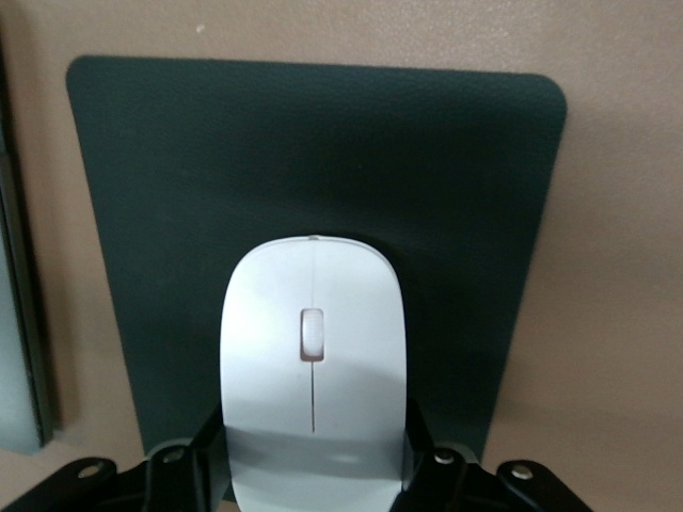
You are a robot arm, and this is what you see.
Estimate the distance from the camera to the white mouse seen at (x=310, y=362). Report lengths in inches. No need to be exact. 5
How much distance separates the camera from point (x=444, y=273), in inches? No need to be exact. 6
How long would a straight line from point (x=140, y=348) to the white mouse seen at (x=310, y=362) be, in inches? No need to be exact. 4
